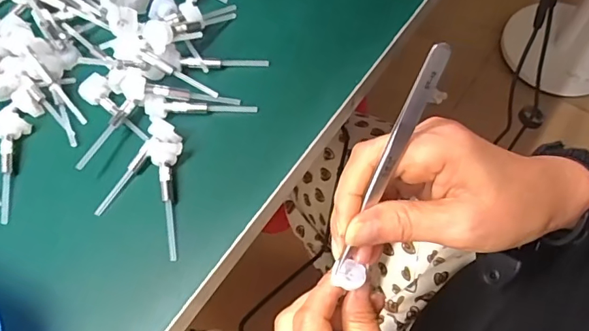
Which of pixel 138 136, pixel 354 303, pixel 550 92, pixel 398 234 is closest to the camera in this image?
pixel 398 234

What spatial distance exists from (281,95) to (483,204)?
14.9 cm

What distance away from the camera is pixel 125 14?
32.2 centimetres

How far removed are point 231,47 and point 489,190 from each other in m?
0.20

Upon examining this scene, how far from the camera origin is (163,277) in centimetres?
26.3

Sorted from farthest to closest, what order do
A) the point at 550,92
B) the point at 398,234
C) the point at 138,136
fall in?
the point at 550,92 > the point at 138,136 > the point at 398,234

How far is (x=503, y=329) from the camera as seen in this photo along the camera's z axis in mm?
326

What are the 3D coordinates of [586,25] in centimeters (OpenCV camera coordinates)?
(71.8, -34.4, 114.3)

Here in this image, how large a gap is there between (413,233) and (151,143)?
161mm

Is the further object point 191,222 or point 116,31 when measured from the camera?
point 116,31

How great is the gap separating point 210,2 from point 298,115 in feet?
0.38

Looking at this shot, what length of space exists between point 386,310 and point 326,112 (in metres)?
0.24

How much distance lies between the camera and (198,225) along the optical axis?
10.93 inches

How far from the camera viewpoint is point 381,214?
0.784 feet

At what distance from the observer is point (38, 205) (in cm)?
29.0

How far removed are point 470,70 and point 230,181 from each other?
3.209ft

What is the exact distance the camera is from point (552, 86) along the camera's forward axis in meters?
1.09

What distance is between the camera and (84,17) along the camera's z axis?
34.9cm

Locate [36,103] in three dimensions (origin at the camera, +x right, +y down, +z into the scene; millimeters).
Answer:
(-161, -38, 320)

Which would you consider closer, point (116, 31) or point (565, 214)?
point (565, 214)

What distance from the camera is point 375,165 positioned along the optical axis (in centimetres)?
23.4

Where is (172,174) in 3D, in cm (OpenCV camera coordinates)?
(-7.2, 0.6, 29.5)
